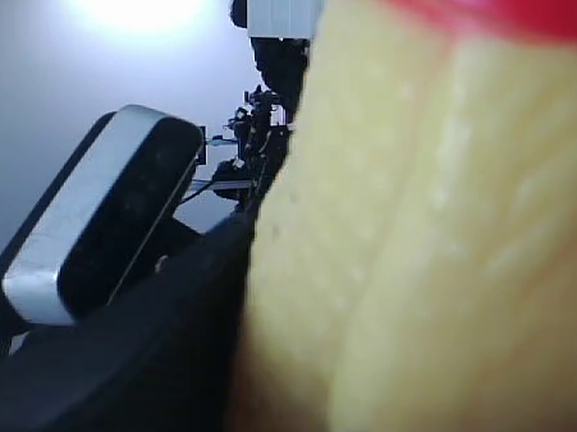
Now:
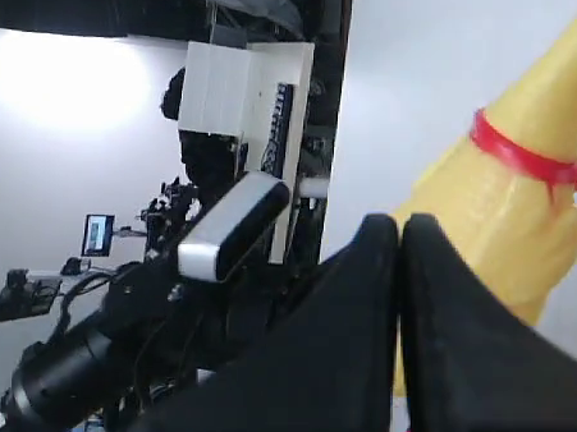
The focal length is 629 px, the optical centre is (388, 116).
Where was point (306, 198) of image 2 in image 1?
hidden
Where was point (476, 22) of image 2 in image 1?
out of view
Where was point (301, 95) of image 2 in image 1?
out of view
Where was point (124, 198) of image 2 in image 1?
[210, 112]
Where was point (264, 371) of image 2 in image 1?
on the gripper
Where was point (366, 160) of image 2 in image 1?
hidden
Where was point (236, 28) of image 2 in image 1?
out of view
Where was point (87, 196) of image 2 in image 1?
[175, 112]
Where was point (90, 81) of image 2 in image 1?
out of view
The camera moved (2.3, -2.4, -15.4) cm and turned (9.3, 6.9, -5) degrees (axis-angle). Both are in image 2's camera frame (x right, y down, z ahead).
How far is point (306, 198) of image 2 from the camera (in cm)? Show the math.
In image 1: hidden, so can't triangulate
Estimated depth ≈ 164.8 cm
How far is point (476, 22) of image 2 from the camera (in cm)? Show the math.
In image 1: out of view, so can't triangulate
Estimated depth ≈ 59.6 cm
